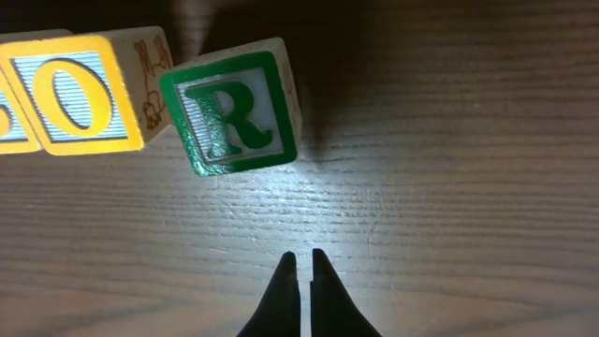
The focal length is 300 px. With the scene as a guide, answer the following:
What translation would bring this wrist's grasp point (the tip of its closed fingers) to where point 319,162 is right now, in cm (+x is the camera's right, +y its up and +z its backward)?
(0.9, 3.7, -2.0)

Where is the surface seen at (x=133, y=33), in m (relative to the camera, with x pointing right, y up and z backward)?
(-0.043, 0.035, -0.080)

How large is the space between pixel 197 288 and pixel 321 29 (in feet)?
0.428

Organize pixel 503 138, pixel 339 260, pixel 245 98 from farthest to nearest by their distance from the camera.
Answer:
pixel 339 260 > pixel 503 138 > pixel 245 98

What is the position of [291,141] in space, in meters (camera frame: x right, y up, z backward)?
(-0.001, 0.007, -0.079)

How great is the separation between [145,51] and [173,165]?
0.047 metres

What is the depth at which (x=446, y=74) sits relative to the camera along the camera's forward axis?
0.098m

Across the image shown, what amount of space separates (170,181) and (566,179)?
15.2 centimetres

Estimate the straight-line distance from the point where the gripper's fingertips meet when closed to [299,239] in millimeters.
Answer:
38

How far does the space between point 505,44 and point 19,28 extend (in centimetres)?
15.5

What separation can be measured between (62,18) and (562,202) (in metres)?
0.190

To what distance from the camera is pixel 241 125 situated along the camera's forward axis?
0.078m

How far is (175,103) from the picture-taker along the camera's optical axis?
0.249ft

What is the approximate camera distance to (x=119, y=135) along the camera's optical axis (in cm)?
8.1

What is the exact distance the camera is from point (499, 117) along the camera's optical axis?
0.103m

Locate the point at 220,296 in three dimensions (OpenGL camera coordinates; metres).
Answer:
(-0.038, -0.065, -0.152)

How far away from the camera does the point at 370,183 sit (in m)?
0.118

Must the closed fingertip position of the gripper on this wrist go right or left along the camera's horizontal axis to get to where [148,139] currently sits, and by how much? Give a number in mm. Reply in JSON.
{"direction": "left", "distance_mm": 40}

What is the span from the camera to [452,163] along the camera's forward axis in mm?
112

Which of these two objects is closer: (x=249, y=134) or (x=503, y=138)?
(x=249, y=134)

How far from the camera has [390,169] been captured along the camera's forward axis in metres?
0.115

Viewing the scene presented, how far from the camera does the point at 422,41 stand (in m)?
0.094

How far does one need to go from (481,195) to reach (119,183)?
0.145 meters

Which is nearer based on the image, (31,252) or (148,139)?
(148,139)

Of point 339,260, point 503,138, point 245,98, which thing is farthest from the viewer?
point 339,260

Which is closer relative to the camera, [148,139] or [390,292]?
[148,139]

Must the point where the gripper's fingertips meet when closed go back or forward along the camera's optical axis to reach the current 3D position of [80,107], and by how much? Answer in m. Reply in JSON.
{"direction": "back", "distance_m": 0.017}
